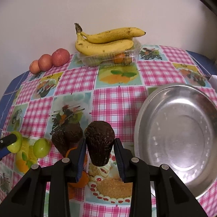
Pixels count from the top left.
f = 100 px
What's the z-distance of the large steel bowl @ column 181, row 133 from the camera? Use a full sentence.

The large steel bowl @ column 181, row 133 has a depth from the camera of 6.5 in.

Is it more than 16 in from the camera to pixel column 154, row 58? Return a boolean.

False

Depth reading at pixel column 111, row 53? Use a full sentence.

From the look of it, pixel column 111, row 53 is 9.8 in from the camera.

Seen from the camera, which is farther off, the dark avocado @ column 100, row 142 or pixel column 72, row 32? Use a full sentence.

Comparing the dark avocado @ column 100, row 142 with pixel column 72, row 32, the object at greater depth is pixel column 72, row 32.

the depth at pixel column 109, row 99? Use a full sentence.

In camera coordinates, pixel column 109, row 99 has a depth of 8.9 in.

